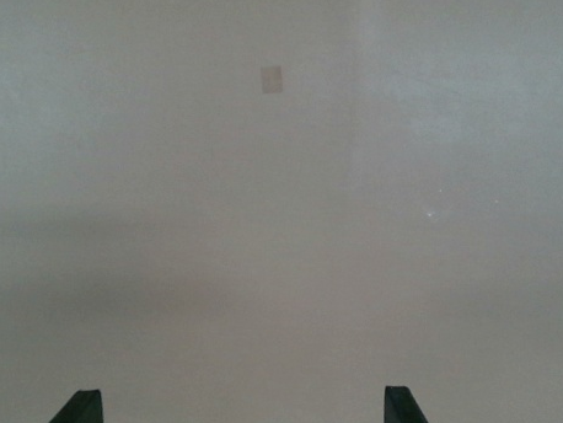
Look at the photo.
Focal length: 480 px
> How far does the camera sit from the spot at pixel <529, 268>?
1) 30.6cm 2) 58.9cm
2
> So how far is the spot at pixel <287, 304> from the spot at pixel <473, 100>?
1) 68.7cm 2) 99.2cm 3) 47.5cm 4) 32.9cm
4
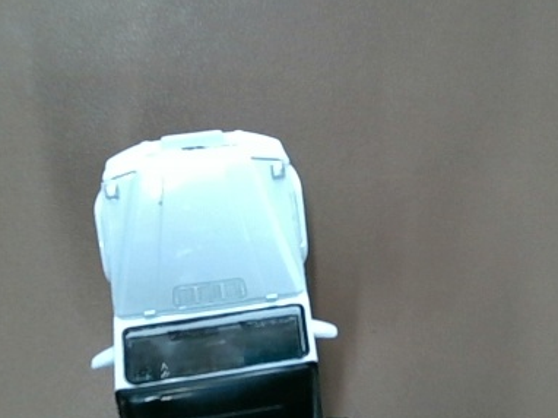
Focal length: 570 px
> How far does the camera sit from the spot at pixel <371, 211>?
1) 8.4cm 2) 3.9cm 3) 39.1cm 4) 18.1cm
4
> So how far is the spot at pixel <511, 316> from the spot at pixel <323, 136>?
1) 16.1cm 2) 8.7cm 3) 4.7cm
2
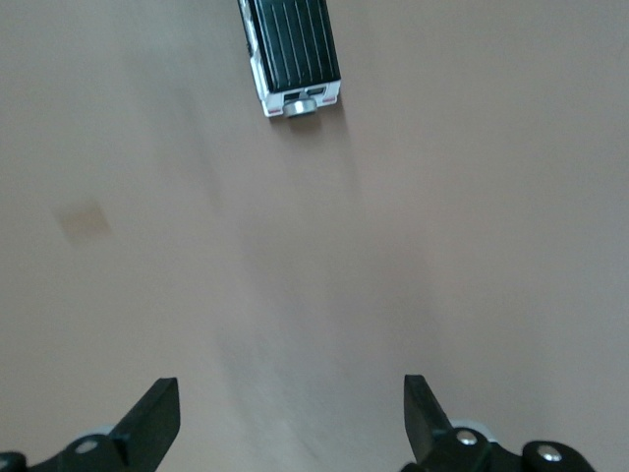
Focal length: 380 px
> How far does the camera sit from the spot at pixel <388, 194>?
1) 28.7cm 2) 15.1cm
1
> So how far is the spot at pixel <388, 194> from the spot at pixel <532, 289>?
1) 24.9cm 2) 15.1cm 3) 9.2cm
2
